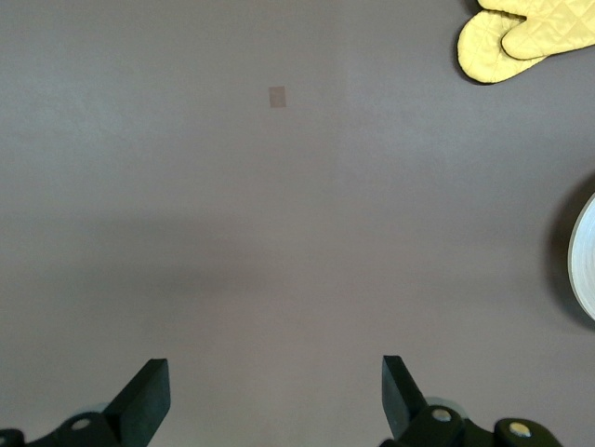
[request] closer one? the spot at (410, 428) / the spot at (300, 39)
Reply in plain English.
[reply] For the spot at (410, 428) versus the spot at (300, 39), closer to the camera is the spot at (410, 428).
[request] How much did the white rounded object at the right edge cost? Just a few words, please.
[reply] Can't tell from the photo
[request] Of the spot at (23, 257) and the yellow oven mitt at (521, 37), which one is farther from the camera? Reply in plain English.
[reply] In this photo, of the yellow oven mitt at (521, 37) and the spot at (23, 257), the more distant one is the spot at (23, 257).
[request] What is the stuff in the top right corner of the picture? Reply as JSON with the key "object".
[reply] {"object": "oven mitts"}
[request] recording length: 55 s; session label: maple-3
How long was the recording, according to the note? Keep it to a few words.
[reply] 55 s
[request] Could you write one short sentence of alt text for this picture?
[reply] A robot gripper hovers over a mostly bare grey surface with yellow oven mitts and a white rounded object at the edges.
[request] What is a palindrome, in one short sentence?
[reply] A palindrome is a word or phrase that reads the same backwards as forwards, such as "level".
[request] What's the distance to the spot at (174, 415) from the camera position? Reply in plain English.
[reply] From the lens, the spot at (174, 415) is about 0.629 m away.
